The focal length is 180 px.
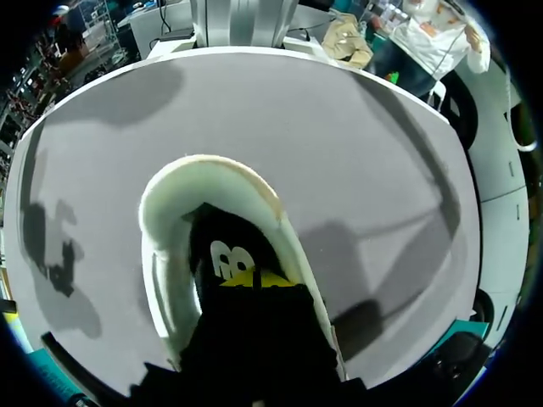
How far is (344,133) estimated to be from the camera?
205mm

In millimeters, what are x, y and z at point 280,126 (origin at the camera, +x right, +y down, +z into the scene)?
(17, -86, 191)

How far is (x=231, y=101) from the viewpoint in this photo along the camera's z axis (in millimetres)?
190

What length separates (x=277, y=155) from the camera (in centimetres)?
18.2

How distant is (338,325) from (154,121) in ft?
1.030

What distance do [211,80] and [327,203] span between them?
0.706 feet

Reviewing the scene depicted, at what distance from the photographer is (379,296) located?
16.5 cm

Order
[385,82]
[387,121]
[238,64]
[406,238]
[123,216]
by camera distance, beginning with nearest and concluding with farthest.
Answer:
[123,216] → [406,238] → [238,64] → [387,121] → [385,82]

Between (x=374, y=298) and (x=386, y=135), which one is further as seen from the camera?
(x=386, y=135)

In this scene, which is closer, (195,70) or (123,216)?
(123,216)

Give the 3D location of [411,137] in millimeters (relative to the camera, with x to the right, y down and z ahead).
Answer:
(280, -125, 241)

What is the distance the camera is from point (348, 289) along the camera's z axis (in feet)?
0.532

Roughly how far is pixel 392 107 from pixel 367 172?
0.203 metres

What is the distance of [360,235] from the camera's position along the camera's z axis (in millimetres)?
177

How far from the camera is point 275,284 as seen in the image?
8.7 centimetres

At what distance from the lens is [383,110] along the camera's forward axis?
0.241m

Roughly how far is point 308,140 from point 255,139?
60 mm

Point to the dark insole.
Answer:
[222, 246]
